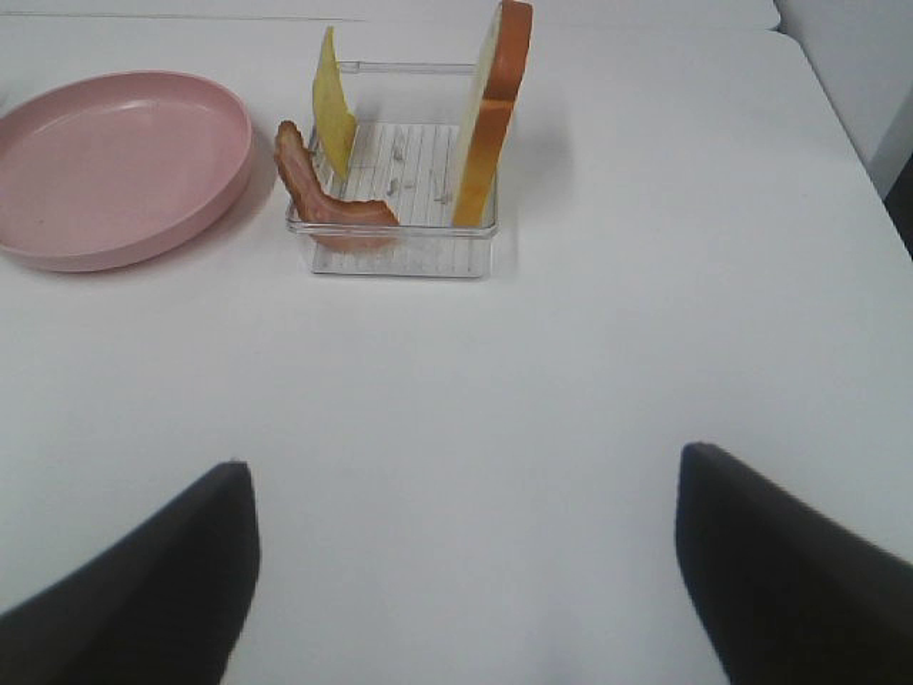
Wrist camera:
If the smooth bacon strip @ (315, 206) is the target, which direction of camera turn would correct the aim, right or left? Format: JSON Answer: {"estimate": "left"}
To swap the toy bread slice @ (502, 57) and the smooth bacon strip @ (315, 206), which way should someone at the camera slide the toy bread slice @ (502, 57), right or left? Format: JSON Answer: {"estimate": "left"}
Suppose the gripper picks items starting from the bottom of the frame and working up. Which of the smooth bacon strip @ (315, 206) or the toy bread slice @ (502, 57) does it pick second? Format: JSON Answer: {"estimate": "the toy bread slice"}
